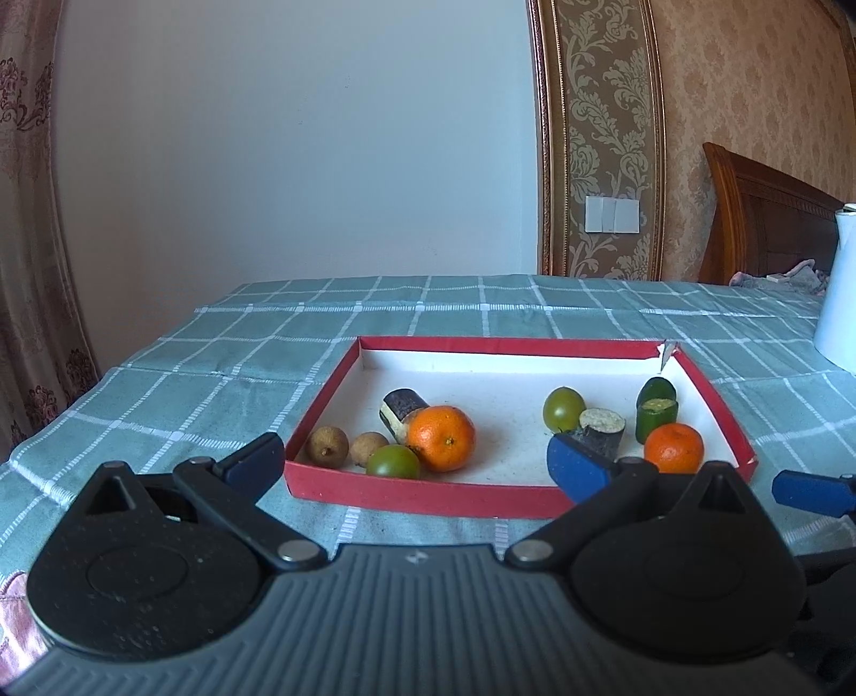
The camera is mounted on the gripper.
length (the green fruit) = 31 mm
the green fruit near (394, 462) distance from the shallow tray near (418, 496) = 25 mm
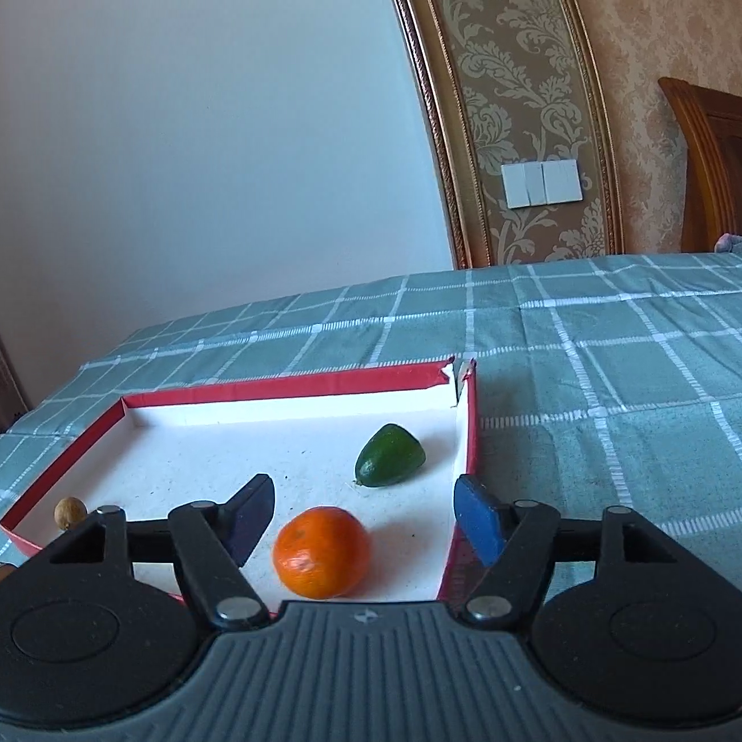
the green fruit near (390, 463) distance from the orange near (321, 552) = 76 mm
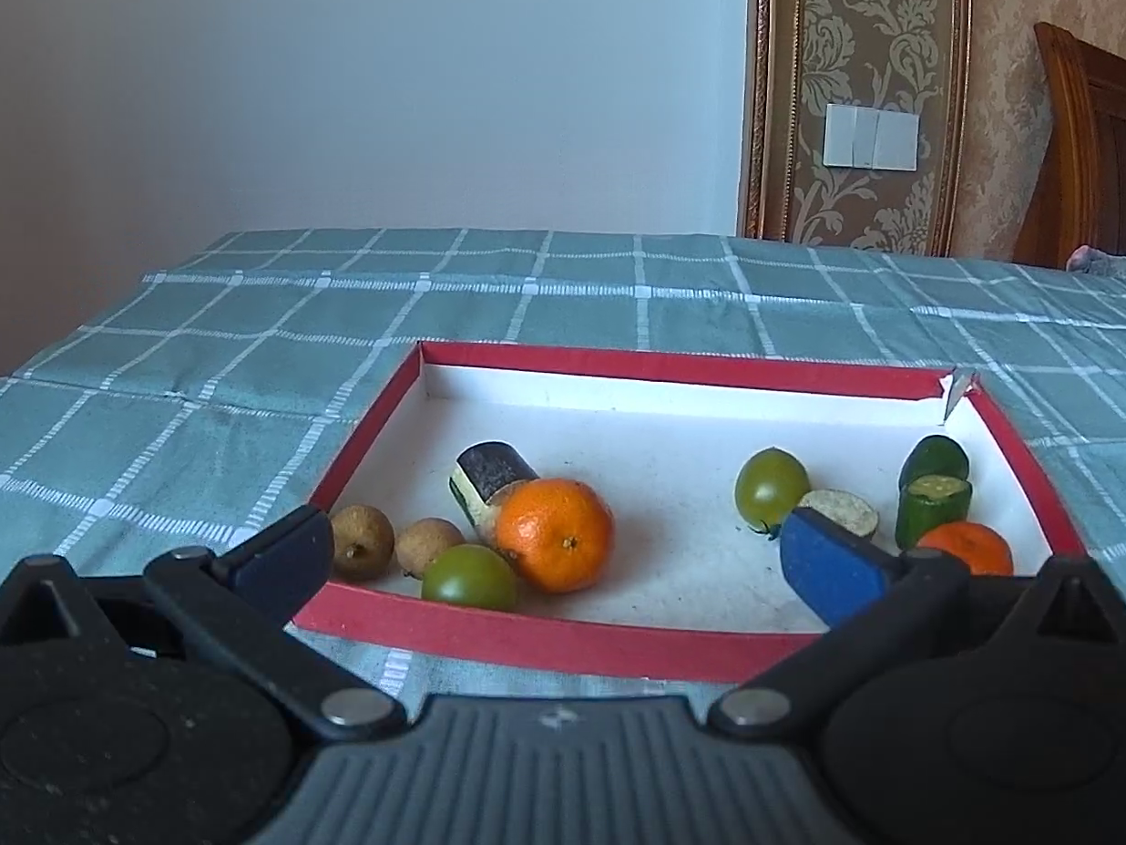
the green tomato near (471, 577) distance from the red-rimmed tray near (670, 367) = 185 mm
